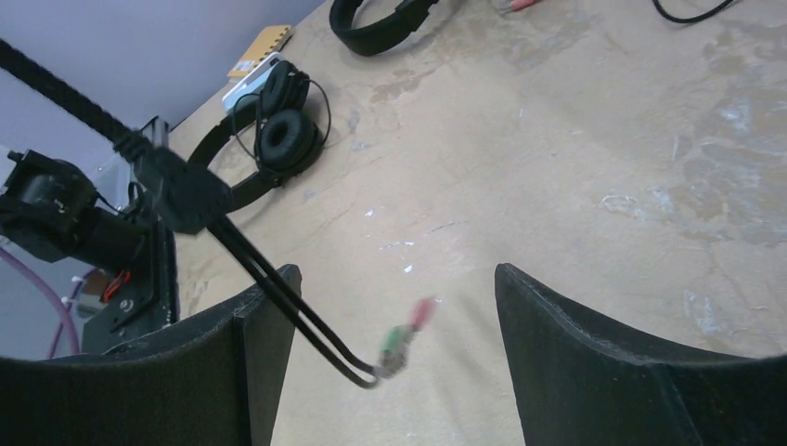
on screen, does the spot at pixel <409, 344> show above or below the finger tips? Below.
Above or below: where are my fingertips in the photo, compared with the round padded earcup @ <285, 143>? Below.
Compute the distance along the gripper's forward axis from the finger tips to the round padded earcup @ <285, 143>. 23.5 centimetres.
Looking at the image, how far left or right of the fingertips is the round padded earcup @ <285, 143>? 11.3 centimetres left.
